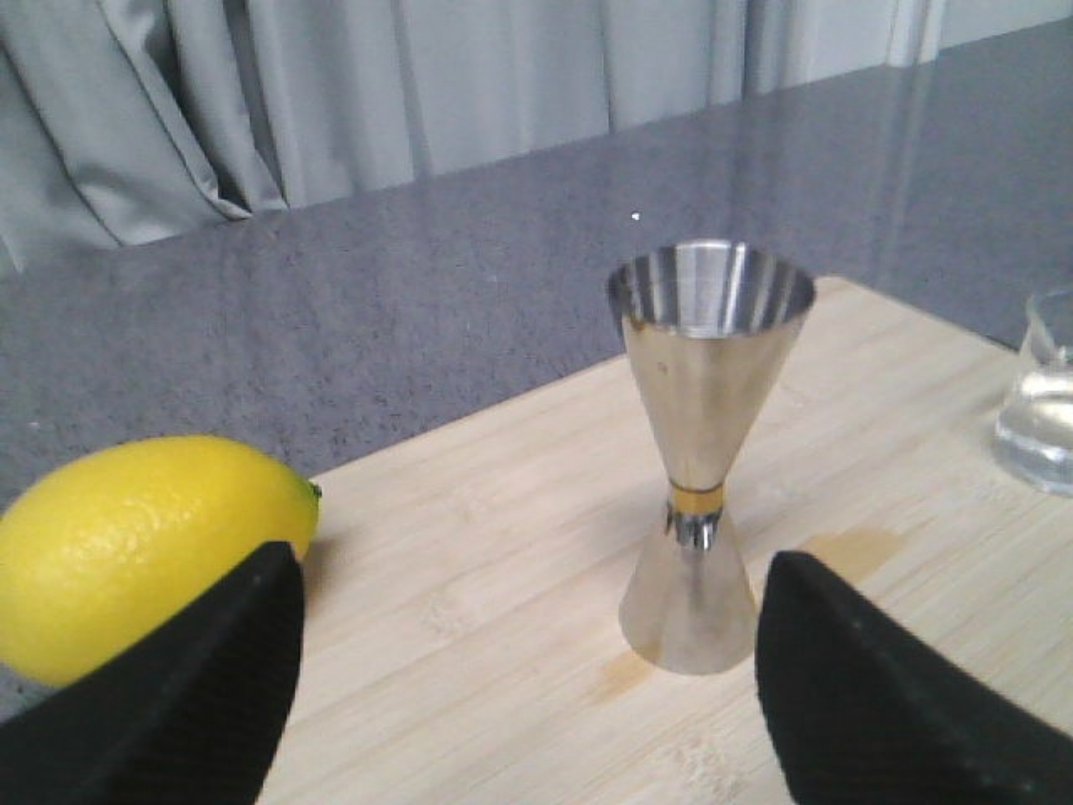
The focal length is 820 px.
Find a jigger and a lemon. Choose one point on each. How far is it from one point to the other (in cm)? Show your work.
Jigger: pixel (710, 311), depth ≈ 20.4 cm
Lemon: pixel (131, 529), depth ≈ 21.1 cm
Difference in the image plane ≈ 15.5 cm
Depth difference = 21.1 − 20.4 = 0.7 cm
Straight-line distance = √(difference in the image plane² + depth difference²) = √(15.5² + 0.7²) = 15.5 cm
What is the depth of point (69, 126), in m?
0.513
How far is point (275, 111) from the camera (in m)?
0.567
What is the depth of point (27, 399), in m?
0.403
